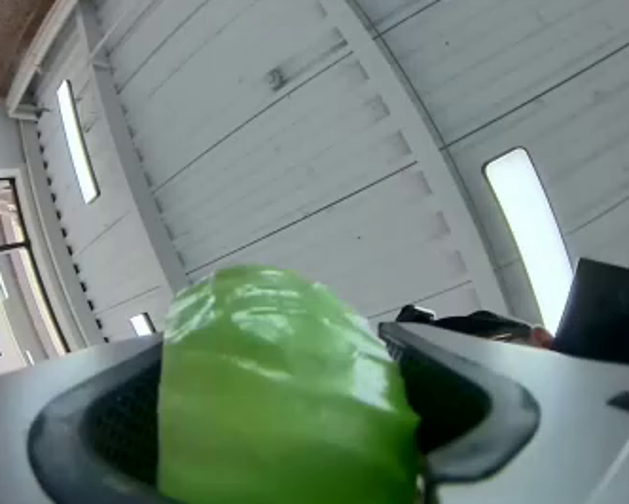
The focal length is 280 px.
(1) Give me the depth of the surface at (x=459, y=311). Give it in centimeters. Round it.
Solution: Looks like 163 centimeters.
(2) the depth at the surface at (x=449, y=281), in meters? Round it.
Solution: About 1.60 meters.
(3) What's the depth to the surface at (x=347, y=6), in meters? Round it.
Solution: It's about 1.11 meters away.
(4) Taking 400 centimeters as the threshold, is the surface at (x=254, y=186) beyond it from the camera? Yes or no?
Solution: No
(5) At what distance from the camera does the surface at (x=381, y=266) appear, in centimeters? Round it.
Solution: Roughly 170 centimeters from the viewpoint.
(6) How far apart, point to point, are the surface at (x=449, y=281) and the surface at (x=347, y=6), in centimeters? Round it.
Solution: Somewhere around 158 centimeters.
